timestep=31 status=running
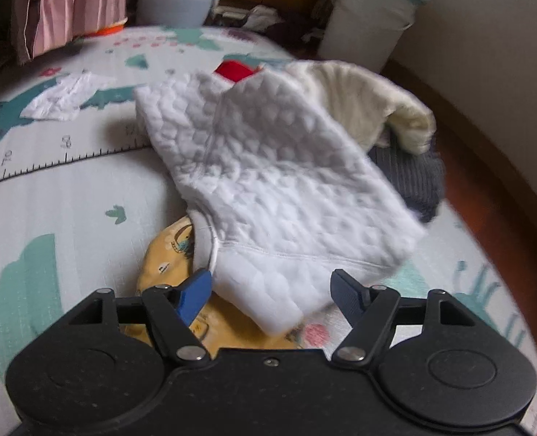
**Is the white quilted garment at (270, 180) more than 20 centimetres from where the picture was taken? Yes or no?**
Yes

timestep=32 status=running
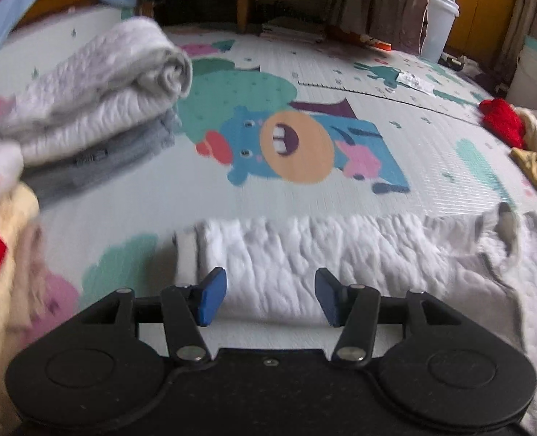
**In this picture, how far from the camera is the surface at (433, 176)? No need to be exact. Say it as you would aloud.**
Thirty-six centimetres

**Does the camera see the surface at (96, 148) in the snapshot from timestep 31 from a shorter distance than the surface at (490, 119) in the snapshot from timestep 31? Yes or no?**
Yes

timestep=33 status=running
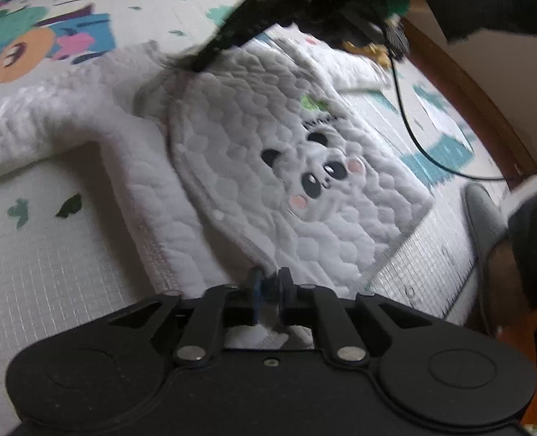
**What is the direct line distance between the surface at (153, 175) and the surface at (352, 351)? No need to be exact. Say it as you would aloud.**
Sixteen centimetres

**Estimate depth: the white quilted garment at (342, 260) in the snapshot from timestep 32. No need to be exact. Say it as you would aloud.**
Twenty-two centimetres

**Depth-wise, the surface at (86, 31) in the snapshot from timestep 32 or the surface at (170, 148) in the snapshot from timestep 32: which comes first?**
The surface at (170, 148) in the snapshot from timestep 32

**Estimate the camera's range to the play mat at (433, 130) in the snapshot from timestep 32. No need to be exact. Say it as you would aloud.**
Forty-seven centimetres

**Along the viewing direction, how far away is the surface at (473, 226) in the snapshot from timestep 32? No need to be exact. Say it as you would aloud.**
Twenty-five centimetres

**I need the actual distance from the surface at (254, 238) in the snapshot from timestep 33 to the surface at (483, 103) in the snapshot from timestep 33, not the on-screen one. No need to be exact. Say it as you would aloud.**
One hundred sixty-two centimetres

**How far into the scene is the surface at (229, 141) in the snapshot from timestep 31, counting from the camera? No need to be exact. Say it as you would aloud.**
Thirty-one centimetres

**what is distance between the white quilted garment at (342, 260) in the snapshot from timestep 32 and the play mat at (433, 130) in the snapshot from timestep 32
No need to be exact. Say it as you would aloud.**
Forty-four centimetres

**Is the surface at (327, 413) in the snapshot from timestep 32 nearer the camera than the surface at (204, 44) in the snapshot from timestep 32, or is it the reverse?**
The surface at (327, 413) in the snapshot from timestep 32

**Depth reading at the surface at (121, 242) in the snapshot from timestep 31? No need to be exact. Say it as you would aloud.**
Twenty-five centimetres

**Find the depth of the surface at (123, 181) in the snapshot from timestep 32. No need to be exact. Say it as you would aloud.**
Thirty centimetres

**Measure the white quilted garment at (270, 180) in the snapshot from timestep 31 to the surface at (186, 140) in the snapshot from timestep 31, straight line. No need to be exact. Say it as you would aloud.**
Twelve centimetres

